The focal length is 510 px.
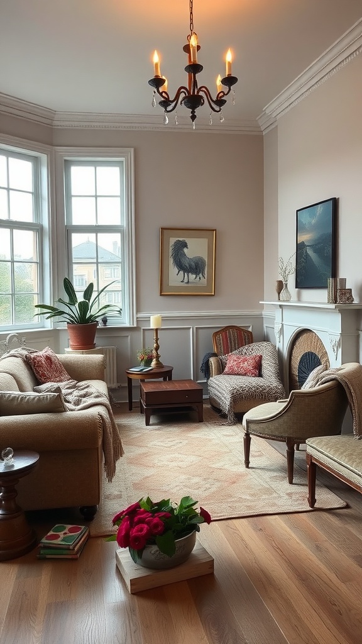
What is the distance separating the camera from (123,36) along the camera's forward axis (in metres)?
3.97

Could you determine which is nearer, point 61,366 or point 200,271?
point 61,366

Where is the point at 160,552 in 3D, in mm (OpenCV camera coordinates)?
(-89, 1008, 2225)

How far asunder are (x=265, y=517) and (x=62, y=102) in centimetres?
453

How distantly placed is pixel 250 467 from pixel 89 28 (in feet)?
11.4

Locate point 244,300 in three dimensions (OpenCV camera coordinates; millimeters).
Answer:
(771, -255, 6148)

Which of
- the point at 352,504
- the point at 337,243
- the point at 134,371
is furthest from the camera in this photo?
the point at 134,371

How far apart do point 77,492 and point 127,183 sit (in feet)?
12.8

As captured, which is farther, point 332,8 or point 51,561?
point 332,8

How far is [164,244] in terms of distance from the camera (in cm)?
589

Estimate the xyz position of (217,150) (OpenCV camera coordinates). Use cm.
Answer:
(42, -201, 597)

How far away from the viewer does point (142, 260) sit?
5891mm

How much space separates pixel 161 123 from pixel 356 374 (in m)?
3.90

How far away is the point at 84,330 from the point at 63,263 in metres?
0.91

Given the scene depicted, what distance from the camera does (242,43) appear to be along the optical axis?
408cm

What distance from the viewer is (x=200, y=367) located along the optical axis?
6008 mm

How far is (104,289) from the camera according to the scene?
5.71 metres

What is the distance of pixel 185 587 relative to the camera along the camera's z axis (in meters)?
2.24

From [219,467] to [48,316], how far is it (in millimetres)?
2754

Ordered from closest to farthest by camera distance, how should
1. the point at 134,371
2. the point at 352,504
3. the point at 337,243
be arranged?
the point at 352,504 → the point at 337,243 → the point at 134,371

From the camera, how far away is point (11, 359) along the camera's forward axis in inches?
160

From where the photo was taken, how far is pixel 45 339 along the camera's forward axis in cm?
569

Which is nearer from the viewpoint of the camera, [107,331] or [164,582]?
[164,582]
